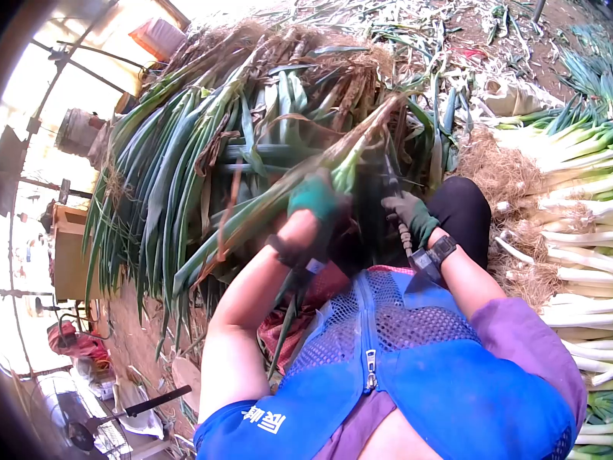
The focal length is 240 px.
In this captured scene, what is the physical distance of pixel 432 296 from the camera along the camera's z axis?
11.03 inches

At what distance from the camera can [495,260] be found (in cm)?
48.4

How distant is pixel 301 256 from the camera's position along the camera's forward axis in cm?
36.2

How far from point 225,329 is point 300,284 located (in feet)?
0.492

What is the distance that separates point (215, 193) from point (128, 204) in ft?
0.831

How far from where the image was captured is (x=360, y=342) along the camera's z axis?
8.91 inches

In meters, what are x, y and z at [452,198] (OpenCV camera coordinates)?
(0.308, -0.070, 0.430)

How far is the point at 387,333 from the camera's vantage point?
0.231 metres

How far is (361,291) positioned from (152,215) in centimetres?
44.0

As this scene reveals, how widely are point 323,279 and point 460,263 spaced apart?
0.268 m

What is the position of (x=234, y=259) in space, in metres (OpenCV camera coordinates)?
(-0.150, 0.060, 0.472)

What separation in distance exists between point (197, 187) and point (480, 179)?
2.445 feet

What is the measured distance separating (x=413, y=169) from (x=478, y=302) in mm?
639

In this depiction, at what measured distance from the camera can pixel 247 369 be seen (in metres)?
0.226

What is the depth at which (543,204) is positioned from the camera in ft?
1.054

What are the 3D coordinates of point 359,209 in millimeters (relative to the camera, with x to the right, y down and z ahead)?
(144, -55, 625)

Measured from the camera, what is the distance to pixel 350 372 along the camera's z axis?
7.82 inches

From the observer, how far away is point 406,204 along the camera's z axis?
1.443 feet
